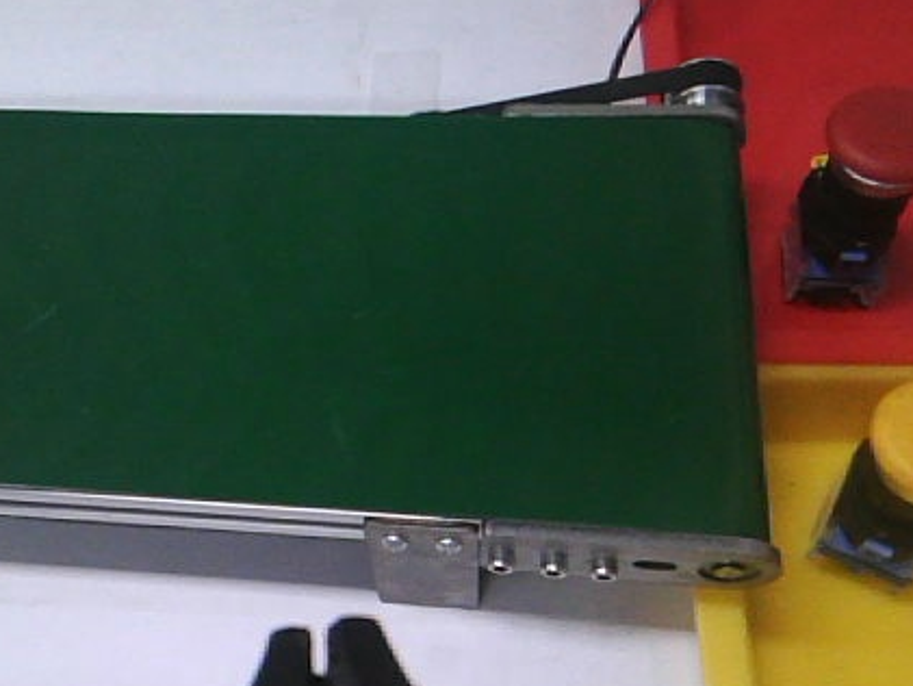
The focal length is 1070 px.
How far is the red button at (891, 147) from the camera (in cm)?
36.0
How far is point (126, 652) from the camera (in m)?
0.374
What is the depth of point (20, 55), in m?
0.515
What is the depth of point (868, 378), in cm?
35.5
